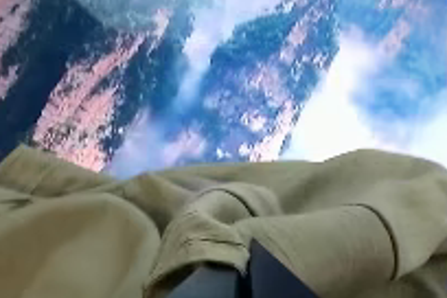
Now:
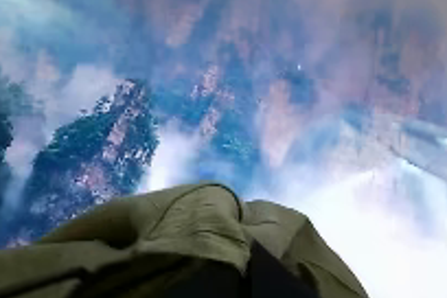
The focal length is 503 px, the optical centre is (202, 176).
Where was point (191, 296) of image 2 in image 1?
on the gripper
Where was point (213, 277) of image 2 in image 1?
on the gripper
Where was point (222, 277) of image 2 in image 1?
on the gripper
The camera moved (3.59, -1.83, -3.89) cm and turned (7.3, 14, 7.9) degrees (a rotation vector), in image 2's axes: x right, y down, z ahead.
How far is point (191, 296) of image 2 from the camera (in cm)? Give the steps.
Same point in image 1: it moves with the camera, so can't triangulate
Depth by eye: about 11.8 cm
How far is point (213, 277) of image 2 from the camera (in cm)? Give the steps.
Same point in image 1: it moves with the camera, so can't triangulate
Depth by eye: about 12.9 cm
